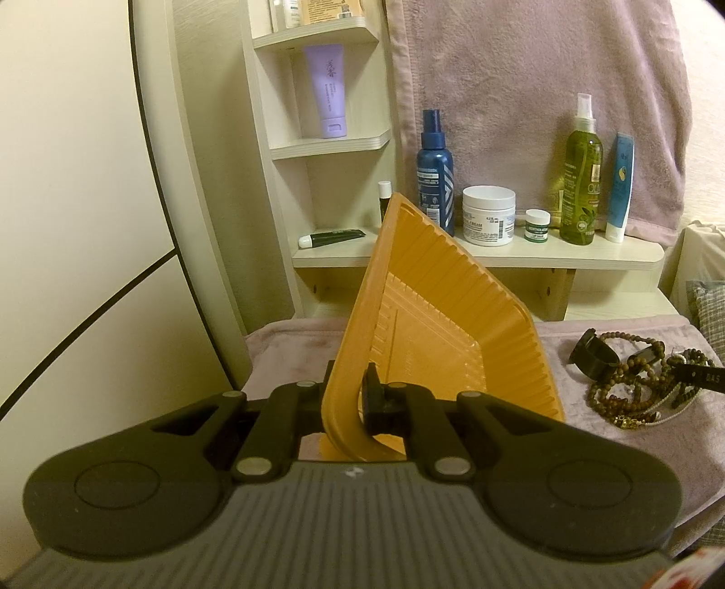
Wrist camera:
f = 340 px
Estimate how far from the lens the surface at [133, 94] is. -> Around 34.6cm
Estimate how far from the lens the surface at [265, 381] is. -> Around 35.6cm
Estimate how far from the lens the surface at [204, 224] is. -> Around 46.8cm
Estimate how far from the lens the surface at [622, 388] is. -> Around 26.3cm
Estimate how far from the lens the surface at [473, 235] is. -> Around 36.7cm
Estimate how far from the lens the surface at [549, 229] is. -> Around 38.3cm
